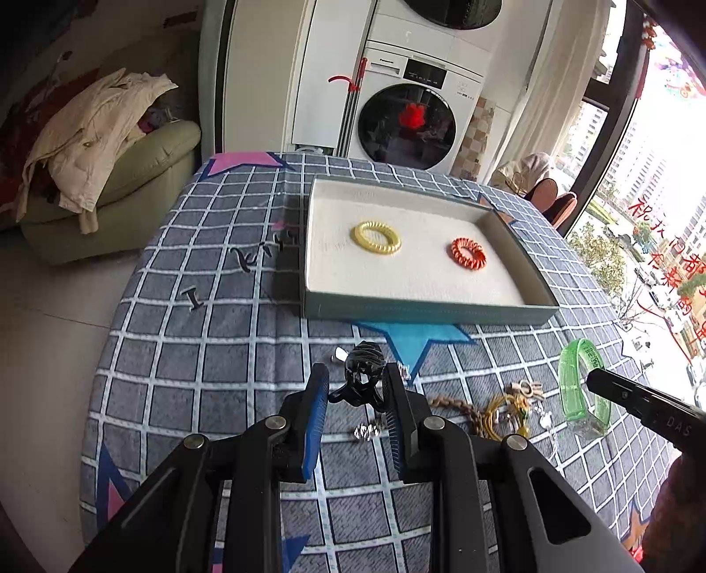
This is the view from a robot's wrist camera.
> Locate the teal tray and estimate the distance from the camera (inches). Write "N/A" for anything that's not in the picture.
(423, 311), 9.0 in
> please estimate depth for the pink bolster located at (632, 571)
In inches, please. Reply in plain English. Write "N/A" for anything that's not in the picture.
N/A
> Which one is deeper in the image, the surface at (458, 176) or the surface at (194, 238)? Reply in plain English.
Looks like the surface at (458, 176).
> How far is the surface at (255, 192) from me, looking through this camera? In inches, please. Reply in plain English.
It's about 13.6 in away.
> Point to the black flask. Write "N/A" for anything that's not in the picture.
N/A
